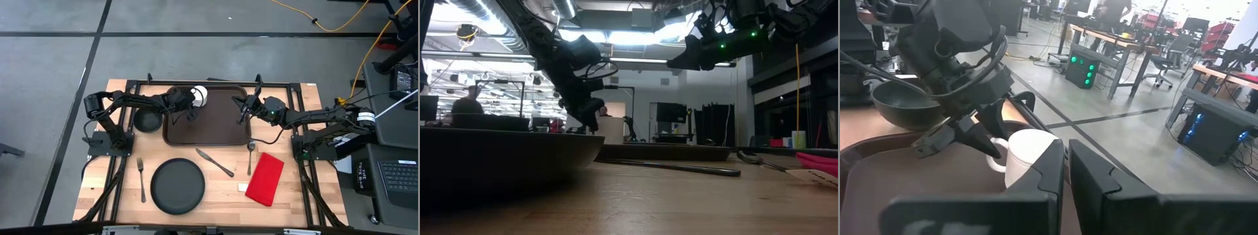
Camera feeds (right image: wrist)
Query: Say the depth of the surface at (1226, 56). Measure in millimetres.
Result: ~2302 mm
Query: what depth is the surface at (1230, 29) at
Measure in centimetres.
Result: ~344.7 cm
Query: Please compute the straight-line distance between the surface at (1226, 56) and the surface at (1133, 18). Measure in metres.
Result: ~1.483 m
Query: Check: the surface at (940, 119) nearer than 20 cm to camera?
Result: No
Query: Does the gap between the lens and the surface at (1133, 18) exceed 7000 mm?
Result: No
